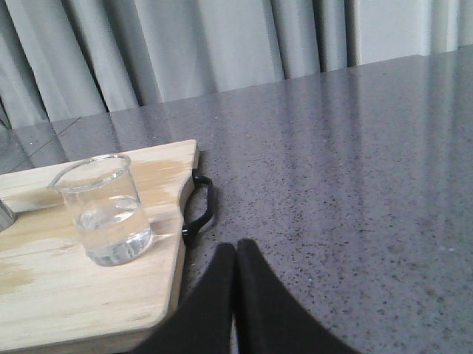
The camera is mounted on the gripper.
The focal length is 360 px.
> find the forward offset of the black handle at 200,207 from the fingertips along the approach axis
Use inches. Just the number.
7.4
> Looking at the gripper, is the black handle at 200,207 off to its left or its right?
left
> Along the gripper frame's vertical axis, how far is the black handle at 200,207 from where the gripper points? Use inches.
2.9 down
